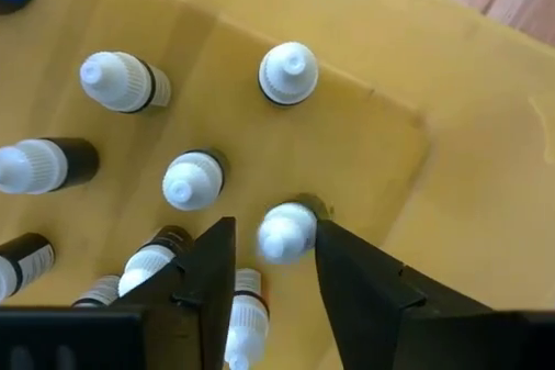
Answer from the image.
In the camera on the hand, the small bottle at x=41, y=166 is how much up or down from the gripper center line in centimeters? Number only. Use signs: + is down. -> -2
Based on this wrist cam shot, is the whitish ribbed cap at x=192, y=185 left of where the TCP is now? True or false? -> true
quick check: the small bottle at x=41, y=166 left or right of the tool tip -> left
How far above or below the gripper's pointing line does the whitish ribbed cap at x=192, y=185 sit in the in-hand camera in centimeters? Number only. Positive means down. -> -2
